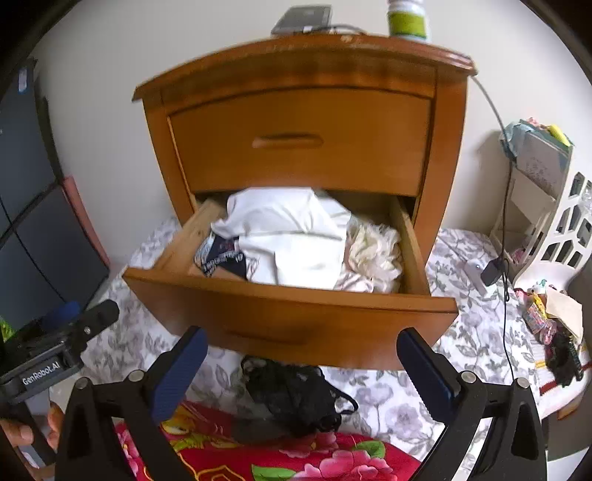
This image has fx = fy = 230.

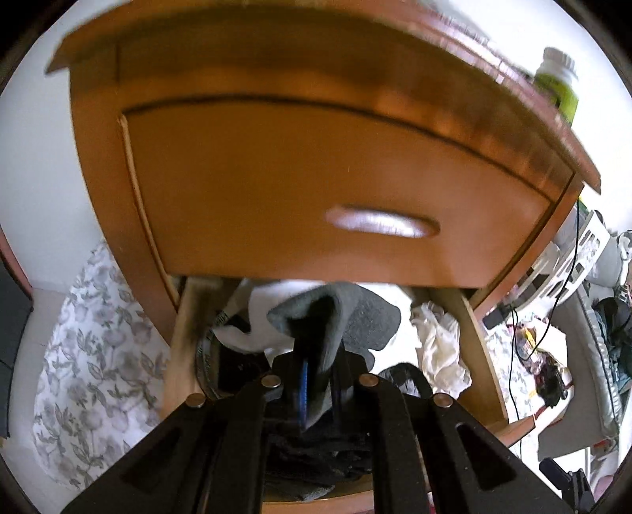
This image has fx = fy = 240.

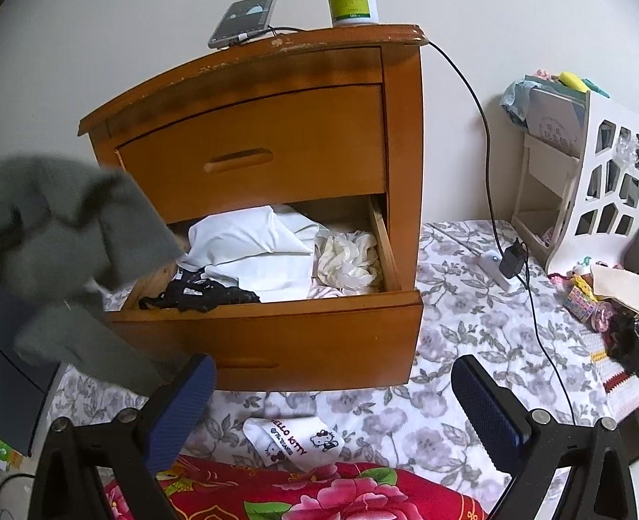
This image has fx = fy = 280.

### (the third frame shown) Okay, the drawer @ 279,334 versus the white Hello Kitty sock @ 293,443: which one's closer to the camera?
the drawer

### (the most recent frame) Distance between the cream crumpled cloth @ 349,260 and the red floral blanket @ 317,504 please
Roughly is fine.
0.29 m

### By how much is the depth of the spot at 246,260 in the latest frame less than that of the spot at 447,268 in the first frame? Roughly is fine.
0.14 m

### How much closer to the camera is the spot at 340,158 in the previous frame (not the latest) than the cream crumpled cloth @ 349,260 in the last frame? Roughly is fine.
0.22 m

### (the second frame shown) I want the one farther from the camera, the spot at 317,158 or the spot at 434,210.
the spot at 434,210

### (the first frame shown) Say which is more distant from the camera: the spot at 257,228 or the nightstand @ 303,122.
the spot at 257,228

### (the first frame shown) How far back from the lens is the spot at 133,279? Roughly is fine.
0.23 m

